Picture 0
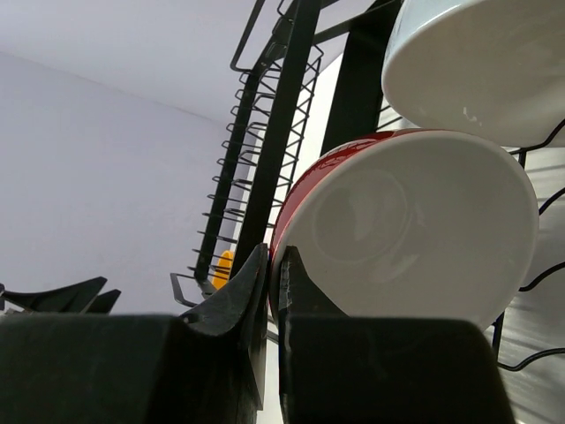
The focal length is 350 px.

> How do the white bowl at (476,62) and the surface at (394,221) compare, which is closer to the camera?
white bowl at (476,62)
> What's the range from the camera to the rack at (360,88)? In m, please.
0.319
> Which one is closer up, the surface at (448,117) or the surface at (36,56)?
surface at (448,117)
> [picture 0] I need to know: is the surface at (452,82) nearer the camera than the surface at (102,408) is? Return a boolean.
false
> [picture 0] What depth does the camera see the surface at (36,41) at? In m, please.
0.695
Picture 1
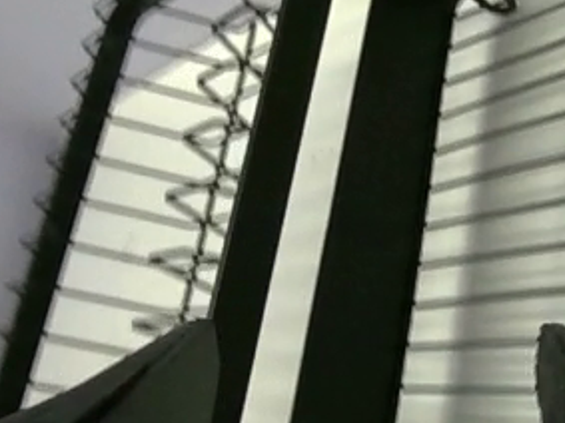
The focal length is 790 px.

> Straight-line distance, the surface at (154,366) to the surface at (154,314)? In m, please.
0.469
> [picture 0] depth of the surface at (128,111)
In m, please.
0.873
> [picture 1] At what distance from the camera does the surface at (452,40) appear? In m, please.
0.387
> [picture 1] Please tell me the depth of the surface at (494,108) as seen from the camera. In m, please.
0.349
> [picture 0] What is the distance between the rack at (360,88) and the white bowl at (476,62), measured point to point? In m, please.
0.213
